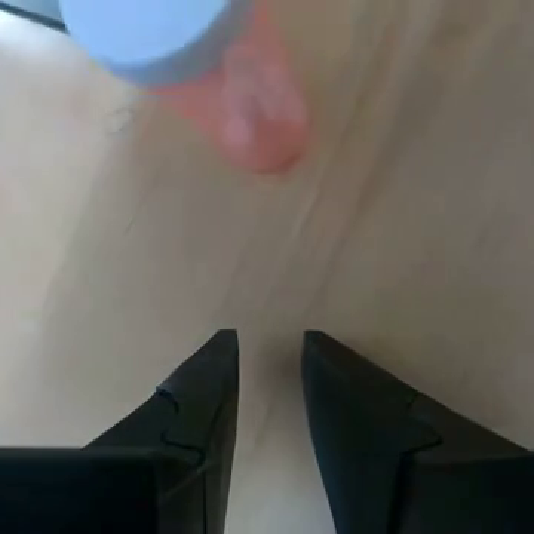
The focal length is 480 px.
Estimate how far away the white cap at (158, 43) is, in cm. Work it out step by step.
Actual span ~ 1.9 cm
Edge pixels: (77, 43), (230, 43)
Span in the image = 230 - 77 = 153 px
Distance from the camera = focal length * actual span / span in the image = 480 * 1.9 / 153 = 6.0 cm
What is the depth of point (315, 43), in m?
0.112
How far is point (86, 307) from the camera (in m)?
0.126
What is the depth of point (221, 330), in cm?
10.6
